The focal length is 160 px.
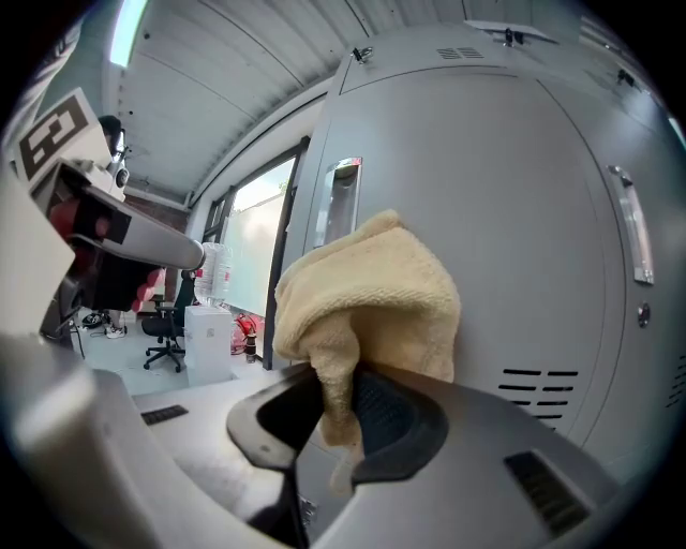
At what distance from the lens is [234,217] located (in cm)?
203.2

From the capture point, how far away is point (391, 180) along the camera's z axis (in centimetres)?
11.9

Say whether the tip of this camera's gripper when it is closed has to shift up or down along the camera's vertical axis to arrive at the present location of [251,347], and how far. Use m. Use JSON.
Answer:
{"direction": "down", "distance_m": 0.566}

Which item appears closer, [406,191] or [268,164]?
[406,191]

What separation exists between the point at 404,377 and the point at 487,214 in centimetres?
11.2

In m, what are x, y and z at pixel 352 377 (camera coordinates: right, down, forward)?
(0.005, 0.060, 0.087)

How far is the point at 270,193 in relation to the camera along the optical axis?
5.160 ft

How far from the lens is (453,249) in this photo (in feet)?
0.303

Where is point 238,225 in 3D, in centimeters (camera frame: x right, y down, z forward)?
(-140.1, -69.6, 189.7)

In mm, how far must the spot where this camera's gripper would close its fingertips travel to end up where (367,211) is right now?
113

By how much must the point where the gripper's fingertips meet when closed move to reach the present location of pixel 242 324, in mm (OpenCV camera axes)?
(-938, 387, 1249)

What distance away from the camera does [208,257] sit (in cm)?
92.5

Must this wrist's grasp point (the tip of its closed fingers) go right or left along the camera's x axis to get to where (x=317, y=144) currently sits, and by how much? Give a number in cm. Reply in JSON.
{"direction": "left", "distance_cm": 2.6}

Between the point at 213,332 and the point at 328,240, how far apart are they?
121.3 cm

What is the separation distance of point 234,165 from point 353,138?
8.286 feet

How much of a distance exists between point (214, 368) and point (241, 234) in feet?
5.067

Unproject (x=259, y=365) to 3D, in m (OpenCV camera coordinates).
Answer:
(-0.722, 0.760, 1.218)

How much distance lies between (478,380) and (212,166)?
11.316ft

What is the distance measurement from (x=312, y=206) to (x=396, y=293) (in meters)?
0.130

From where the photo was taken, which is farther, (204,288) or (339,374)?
(204,288)

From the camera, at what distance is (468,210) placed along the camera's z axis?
0.089 m

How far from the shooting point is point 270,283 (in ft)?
3.996

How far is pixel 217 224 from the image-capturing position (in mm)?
2349

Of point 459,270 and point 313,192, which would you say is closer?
point 459,270

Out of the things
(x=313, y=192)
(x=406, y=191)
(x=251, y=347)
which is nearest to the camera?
(x=406, y=191)

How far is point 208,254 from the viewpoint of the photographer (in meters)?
0.924

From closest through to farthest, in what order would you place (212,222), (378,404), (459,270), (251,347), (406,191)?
(378,404) < (459,270) < (406,191) < (251,347) < (212,222)
